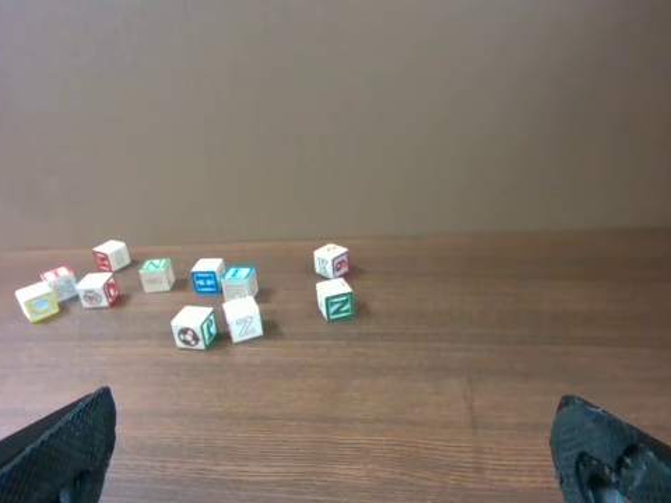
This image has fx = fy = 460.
Which is the more distant of the point at [410, 424] and the point at [66, 44]? Tell me briefly.
The point at [66, 44], it's more distant.
Depth-wise, which is further back, the point at [91, 243] or the point at [670, 425]? Tell me briefly.
The point at [91, 243], I'd say.
Is the point at [71, 210] further back in the scene than the point at [523, 380]? Answer yes or no.
yes
Depth estimate for the point at [561, 80], please. Tell me briefly.
About 530mm from the camera.
I want to know how far the point at [523, 380] is from the point at [561, 80]. Tell me briefly.
Around 367mm, point to point.
Estimate the true distance between the point at [91, 243] and the point at [670, 425]. Tell me briefly.
Around 718mm.
